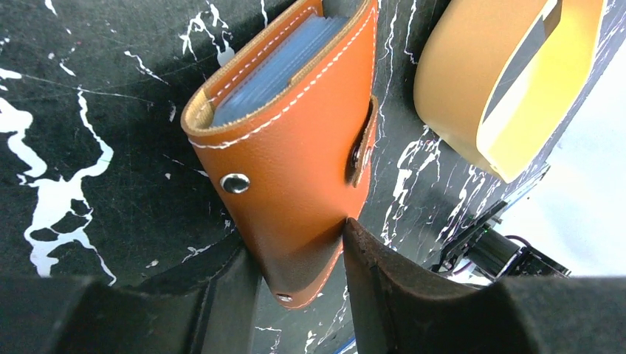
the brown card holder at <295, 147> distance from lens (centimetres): 8
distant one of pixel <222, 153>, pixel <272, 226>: pixel <272, 226>
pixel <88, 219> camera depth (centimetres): 10
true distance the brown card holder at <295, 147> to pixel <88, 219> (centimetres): 7
